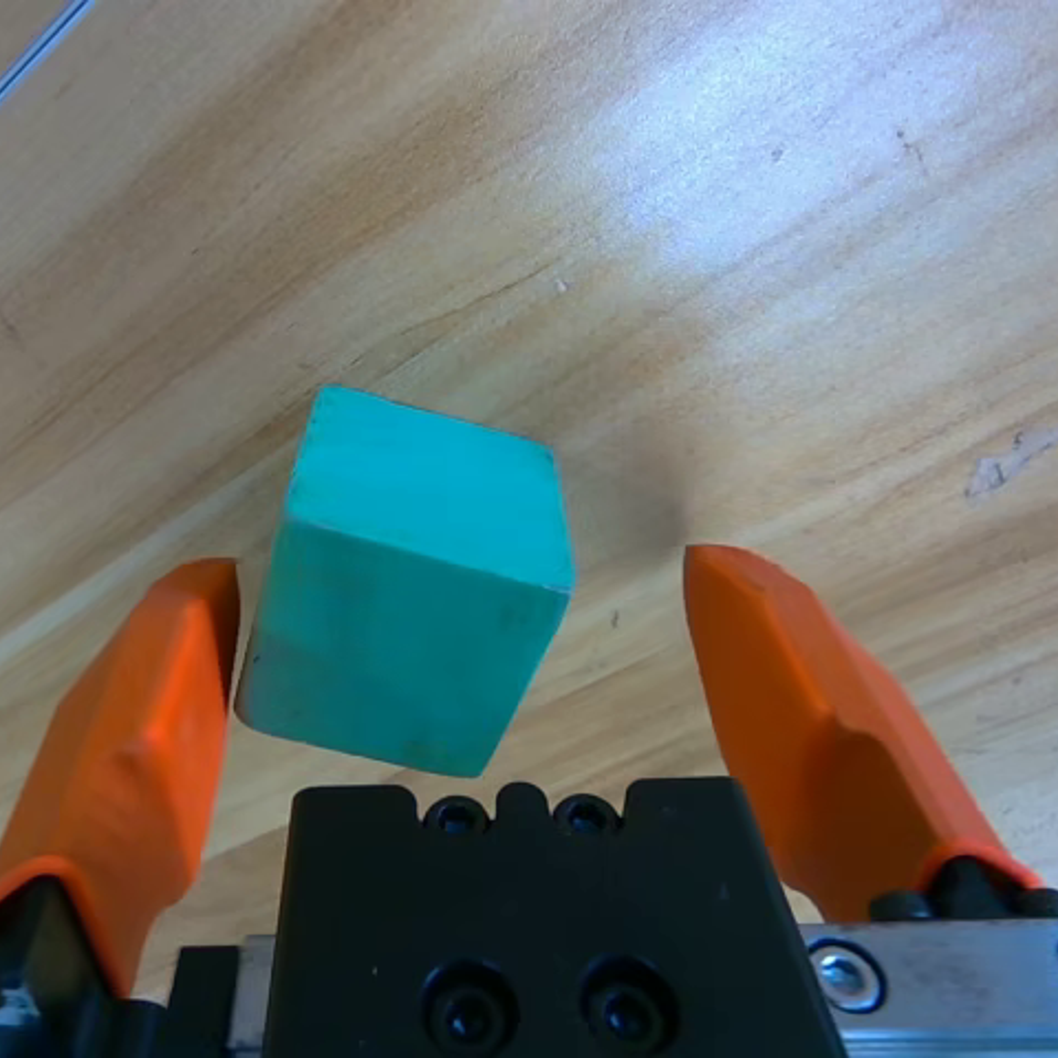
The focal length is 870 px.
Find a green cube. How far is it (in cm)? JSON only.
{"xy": [419, 583], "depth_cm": 11.4}
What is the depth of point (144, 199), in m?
0.127
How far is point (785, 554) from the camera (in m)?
0.157
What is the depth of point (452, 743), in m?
0.130
